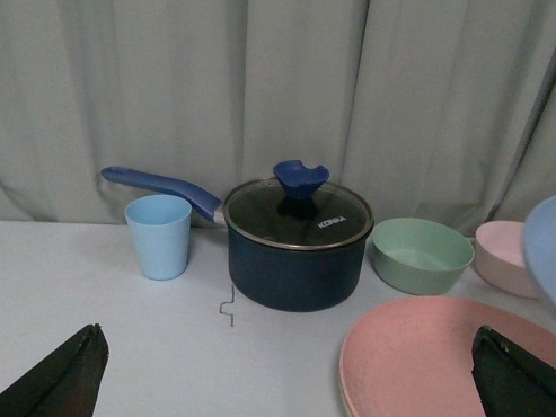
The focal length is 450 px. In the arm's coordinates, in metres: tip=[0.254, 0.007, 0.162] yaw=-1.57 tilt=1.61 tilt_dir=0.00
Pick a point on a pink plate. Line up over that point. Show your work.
Pink plate: at (405, 360)
Going straight down, the gripper lands: below the picture
Gap right in the picture ~ 0.157 m
Gap up in the picture ~ 0.240 m
Picture right, in the arm's axes = (cos(yaw), sin(yaw)) = (cos(-1.57), sin(-1.57)) = (0.001, -1.000)
Picture up, in the arm's axes = (-sin(yaw), cos(yaw)) = (1.000, 0.001)
Move = gap right * picture right + gap up * picture up = 0.157 * (0.001, -1.000) + 0.240 * (1.000, 0.001) = (0.240, -0.157) m
New position = tip + move = (0.254, 0.007) + (0.240, -0.157) = (0.494, -0.150) m
Distance to move = sqrt(0.240**2 + (-0.157)**2) = 0.287 m
Lined up already (within 0.02 m)? 0.287 >= 0.02, so no
